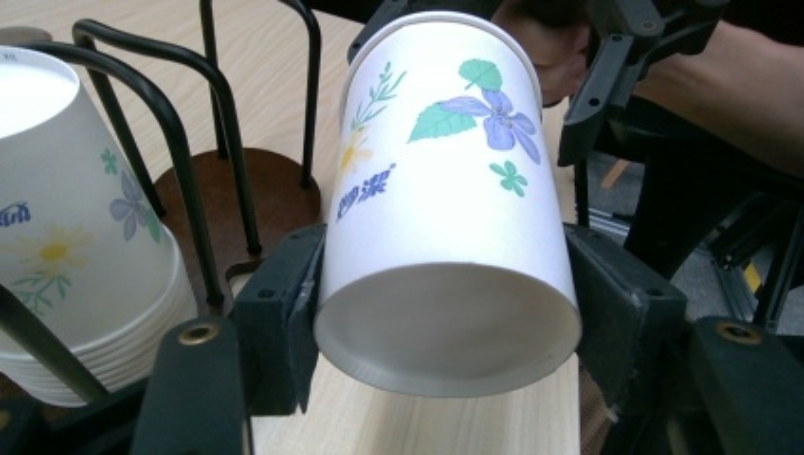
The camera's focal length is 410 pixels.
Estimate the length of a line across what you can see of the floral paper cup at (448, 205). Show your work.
Real size ≈ 4.2 cm
Edges: (337, 191), (559, 219)
Apparent size = √((559 − 337)² + (219 − 191)²) = 224 px
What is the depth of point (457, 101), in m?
0.081
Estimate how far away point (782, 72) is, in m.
0.258
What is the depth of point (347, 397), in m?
0.204
